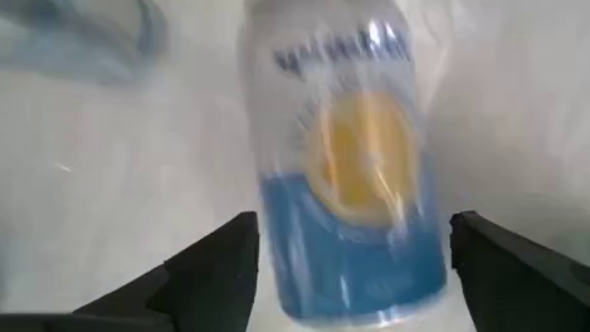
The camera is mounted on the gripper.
From the lens, the point at (131, 302) is about 6.3 centimeters away.
Measured from the camera, the farther of the point at (151, 59) and the point at (43, 297) is the point at (43, 297).
Seen from the camera, the point at (52, 185) lies further off than the point at (354, 278) by about 14.6 centimeters.
The direct distance between the point at (354, 278) and the point at (131, 302) works out to 5.2 centimeters.
Seen from the camera, the point at (211, 265) lies at a depth of 7.5 centimeters.
The range from the camera to the point at (439, 45) is 18.6 centimeters.
The real-world distance between the point at (439, 45) and the point at (52, 185) is approximately 22.5 centimeters.
